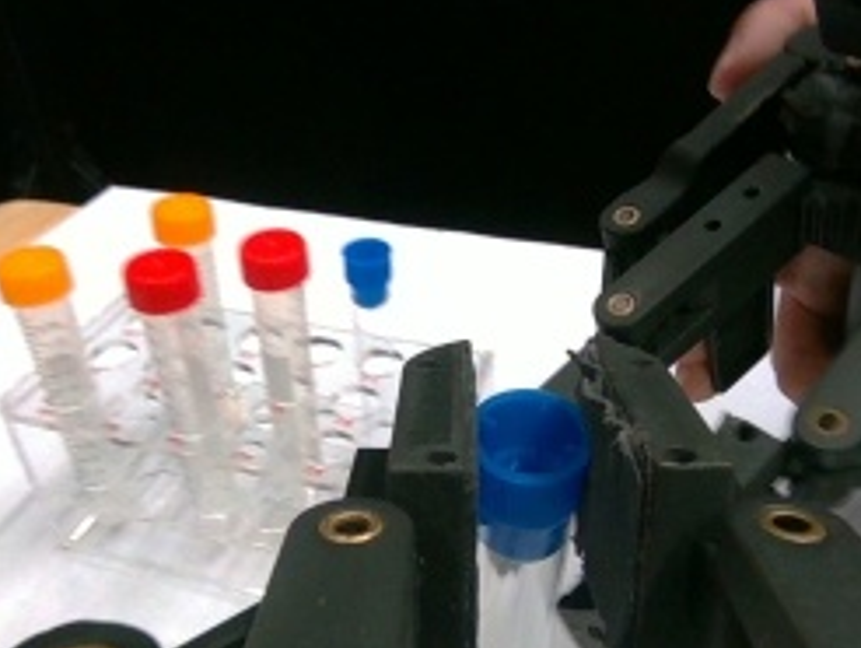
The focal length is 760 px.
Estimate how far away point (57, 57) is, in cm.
121.3
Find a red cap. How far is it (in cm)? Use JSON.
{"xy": [271, 250], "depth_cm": 22.7}
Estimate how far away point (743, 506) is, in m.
0.074
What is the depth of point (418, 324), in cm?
42.0
